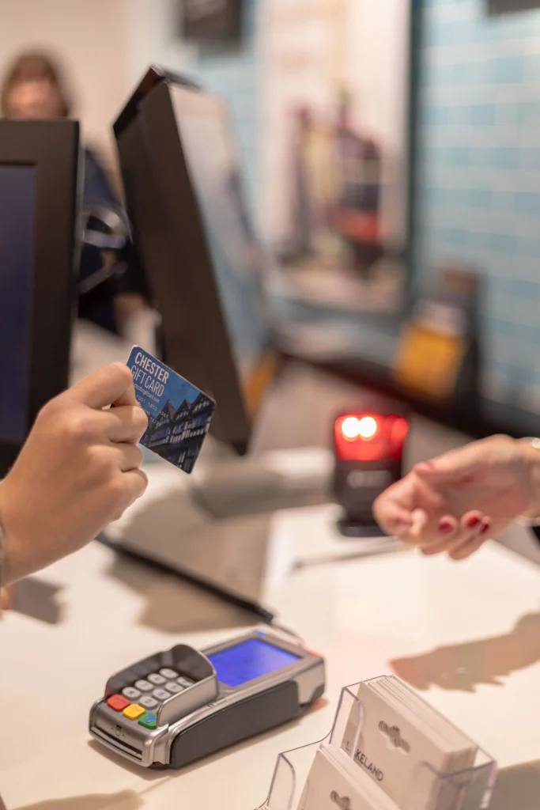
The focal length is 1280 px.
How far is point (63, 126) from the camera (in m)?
0.94
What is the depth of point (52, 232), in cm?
94.6
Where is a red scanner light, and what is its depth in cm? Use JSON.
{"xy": [370, 437], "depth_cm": 117.8}
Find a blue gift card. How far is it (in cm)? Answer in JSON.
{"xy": [171, 410], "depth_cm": 81.2}
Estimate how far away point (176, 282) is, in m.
0.98
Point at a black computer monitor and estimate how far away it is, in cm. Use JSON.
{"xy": [198, 246], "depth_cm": 94.8}
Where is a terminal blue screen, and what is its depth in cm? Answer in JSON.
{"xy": [249, 662], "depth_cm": 87.8}
